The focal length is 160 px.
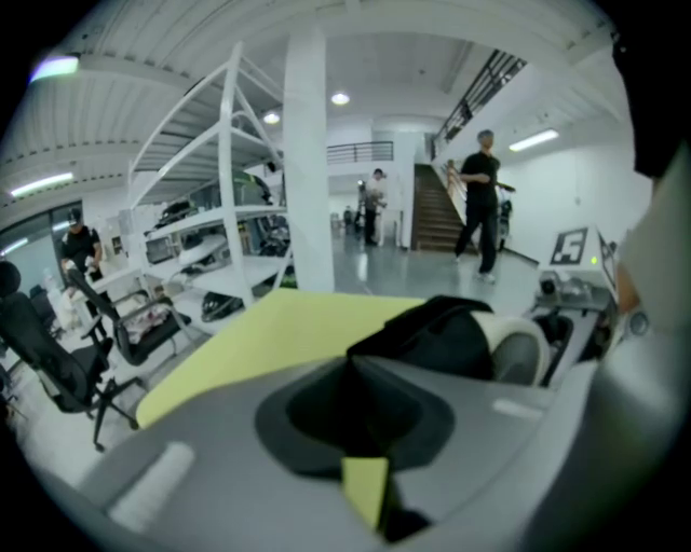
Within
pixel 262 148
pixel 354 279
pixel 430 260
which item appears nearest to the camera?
pixel 262 148

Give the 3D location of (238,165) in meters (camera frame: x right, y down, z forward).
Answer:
(-0.917, -0.938, 1.053)

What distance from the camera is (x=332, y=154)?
5534 millimetres

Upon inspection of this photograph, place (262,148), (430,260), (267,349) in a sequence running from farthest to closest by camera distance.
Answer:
(430,260) > (262,148) > (267,349)

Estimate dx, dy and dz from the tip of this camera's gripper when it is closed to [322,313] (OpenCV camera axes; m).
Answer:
(-0.088, 0.061, 0.391)

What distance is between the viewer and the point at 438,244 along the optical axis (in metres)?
2.802

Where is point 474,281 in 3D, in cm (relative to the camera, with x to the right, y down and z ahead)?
(154.2, 6.0, 168.9)

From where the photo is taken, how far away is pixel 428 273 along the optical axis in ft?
6.417

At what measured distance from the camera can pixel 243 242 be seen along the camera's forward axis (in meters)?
3.612

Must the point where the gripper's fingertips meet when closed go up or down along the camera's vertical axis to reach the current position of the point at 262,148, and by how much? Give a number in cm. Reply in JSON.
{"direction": "up", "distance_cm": 90.4}

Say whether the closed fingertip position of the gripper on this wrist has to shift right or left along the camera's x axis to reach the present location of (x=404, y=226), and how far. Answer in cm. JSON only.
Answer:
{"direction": "right", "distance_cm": 103.5}

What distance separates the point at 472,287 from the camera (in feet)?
5.184

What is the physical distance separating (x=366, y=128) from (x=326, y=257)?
22.165 feet

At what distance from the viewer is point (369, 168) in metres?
5.532

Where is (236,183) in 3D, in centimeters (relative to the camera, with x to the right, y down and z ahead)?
(-65.1, -55.1, 77.4)

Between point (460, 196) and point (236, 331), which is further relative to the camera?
point (460, 196)

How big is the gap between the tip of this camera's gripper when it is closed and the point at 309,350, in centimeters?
29.9

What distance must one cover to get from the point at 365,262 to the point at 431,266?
0.950 metres

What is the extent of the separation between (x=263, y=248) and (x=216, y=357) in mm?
1439

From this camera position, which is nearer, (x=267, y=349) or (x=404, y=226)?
(x=267, y=349)

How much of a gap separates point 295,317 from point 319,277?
74.6 cm

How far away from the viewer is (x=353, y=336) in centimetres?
40.4

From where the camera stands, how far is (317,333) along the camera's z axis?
0.418 metres

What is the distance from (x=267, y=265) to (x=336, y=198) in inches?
229.08

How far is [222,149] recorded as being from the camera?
0.509m

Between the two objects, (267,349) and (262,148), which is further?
(262,148)

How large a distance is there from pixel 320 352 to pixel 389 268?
6.180 feet
